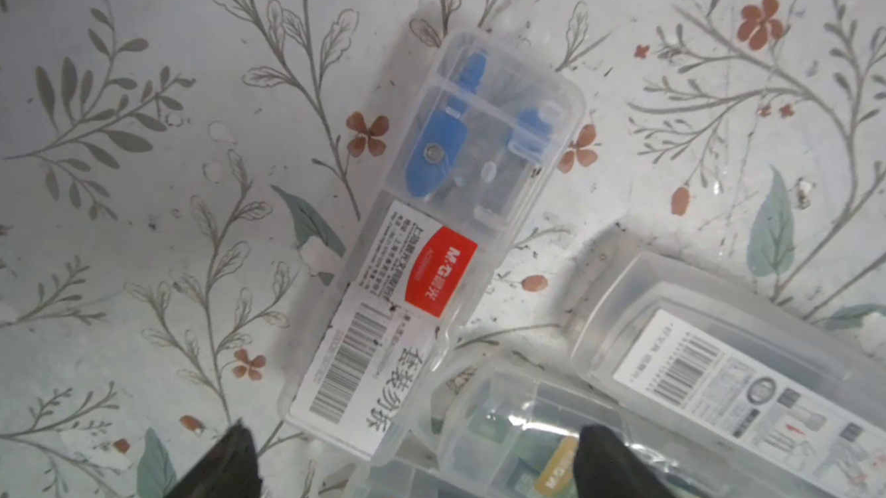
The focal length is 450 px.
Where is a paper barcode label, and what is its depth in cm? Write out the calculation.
Location: (681, 366)
Endpoints: (773, 464), (812, 391)
Size in the image = √((812 - 773)² + (464 - 391)²) = 83 px
Physical size ≈ 2.3 cm
Depth = focal length × physical size / size in the image = 450 × 2.3 / 83 = 12.5 cm
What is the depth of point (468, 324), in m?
0.148
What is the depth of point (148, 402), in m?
0.164
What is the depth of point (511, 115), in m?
0.132
